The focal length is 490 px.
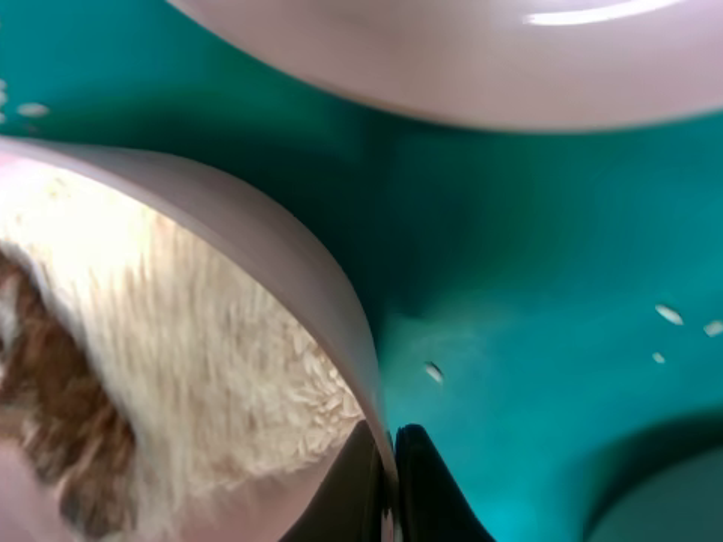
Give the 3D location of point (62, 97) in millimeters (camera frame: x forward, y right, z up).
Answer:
(107, -63, 37)

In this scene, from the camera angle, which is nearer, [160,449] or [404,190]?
[404,190]

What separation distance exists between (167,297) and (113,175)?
0.029 meters

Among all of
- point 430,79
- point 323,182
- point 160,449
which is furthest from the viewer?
point 160,449

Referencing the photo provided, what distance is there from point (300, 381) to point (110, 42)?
0.082 meters

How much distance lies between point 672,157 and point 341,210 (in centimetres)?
6.8

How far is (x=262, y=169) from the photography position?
107mm

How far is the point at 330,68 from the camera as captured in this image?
0.086m

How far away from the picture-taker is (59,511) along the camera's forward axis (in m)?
0.131

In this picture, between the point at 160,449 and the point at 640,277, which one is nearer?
the point at 640,277

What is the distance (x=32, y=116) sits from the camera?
0.109 metres

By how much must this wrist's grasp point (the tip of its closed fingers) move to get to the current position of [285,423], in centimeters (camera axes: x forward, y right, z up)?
(2.6, -2.3, -0.3)

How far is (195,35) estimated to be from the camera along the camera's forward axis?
0.320ft

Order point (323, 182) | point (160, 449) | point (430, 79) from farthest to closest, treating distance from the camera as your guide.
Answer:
point (160, 449)
point (323, 182)
point (430, 79)

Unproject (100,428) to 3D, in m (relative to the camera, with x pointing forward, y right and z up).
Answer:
(0.128, -0.066, -0.040)

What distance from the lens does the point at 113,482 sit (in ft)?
0.432

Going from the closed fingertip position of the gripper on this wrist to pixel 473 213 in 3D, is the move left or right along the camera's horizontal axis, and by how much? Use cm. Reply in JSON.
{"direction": "right", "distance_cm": 1.9}

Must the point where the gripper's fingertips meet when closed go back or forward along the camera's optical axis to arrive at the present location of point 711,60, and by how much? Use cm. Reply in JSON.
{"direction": "back", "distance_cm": 2.1}

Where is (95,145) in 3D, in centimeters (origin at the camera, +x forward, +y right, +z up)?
(11.0, -5.8, 2.7)

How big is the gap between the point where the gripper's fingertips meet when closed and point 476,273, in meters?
0.042

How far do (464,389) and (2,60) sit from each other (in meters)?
0.126

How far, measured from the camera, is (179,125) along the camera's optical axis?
0.346 feet

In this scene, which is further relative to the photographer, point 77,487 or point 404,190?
point 77,487

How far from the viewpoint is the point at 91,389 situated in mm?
124

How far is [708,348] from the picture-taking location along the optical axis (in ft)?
0.355

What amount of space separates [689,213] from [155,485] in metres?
0.145

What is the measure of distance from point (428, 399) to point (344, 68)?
8.1 cm
